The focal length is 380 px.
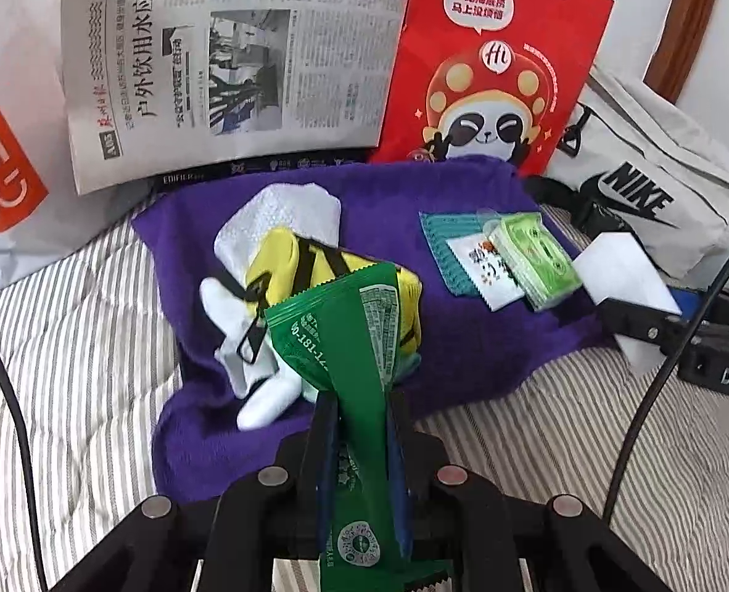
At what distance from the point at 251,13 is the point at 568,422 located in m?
0.379

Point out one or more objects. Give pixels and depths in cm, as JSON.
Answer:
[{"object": "purple towel", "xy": [464, 360], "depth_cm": 24.7}, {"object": "sponge", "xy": [621, 267], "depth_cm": 17.8}, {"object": "green snack packet", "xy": [353, 348], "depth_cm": 11.9}, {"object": "newspaper", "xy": [230, 58], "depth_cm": 23.4}, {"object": "teal packet", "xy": [443, 249], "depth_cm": 29.7}]

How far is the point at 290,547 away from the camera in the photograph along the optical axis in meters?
0.062

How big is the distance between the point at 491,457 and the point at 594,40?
0.420 meters

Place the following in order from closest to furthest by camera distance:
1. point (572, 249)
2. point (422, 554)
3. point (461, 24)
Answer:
point (422, 554)
point (461, 24)
point (572, 249)

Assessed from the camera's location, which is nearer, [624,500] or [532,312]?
[624,500]

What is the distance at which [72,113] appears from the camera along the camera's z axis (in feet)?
0.547

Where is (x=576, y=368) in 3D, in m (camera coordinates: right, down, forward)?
(0.170, 0.057, 0.266)

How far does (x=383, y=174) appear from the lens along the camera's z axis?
33.3cm

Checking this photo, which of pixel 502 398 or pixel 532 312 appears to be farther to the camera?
pixel 532 312

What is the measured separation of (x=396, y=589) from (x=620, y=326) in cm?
16.8

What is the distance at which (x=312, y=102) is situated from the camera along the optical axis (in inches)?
11.20

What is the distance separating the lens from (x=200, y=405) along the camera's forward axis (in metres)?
0.164

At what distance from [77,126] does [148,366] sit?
0.540ft

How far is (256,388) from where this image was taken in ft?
0.613

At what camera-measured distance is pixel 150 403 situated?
19.5 cm

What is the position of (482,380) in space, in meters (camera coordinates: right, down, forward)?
(0.076, 0.054, 0.232)

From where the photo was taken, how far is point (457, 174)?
0.360 meters
